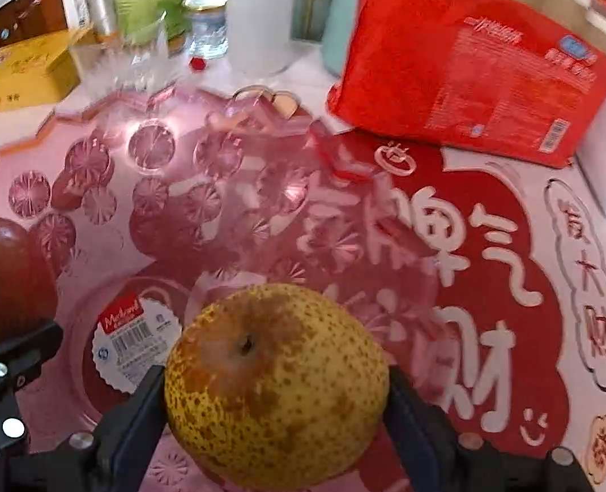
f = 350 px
Point 502,249 — depth? Roughly 237mm.
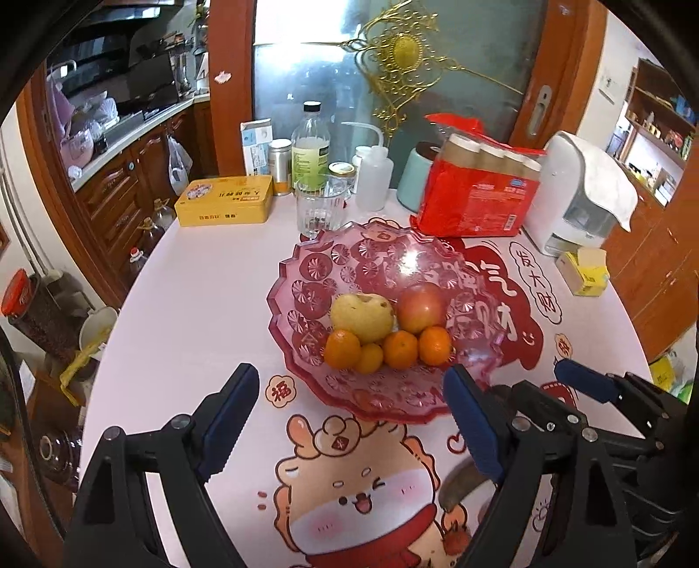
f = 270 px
Point 448,127 — depth? Roughly 343mm.
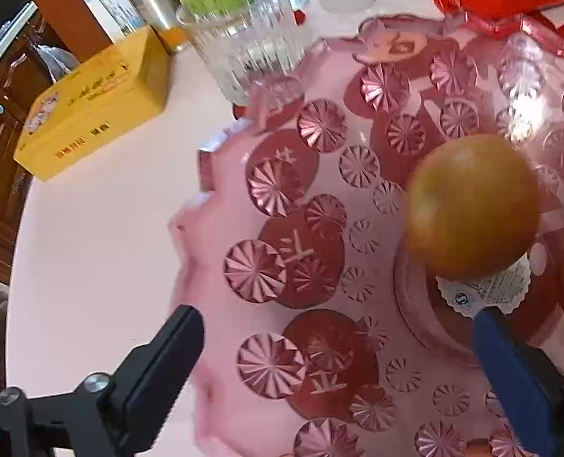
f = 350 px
Point 357,201 — depth? Roughly 190mm.
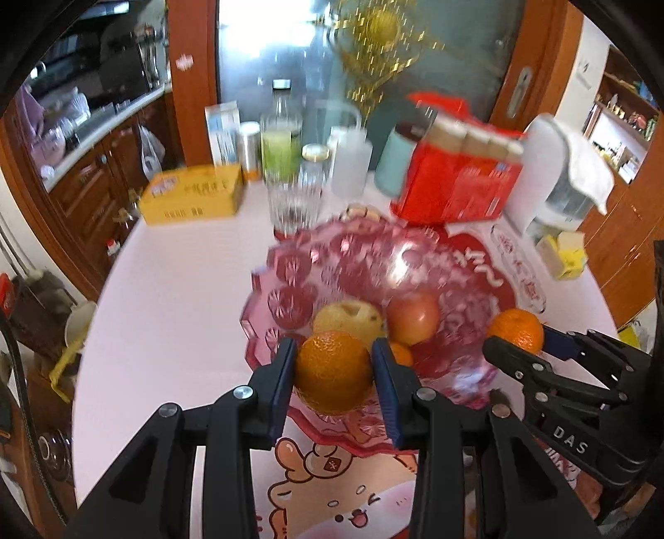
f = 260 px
Point 494,345 — depth? Roughly 133mm.
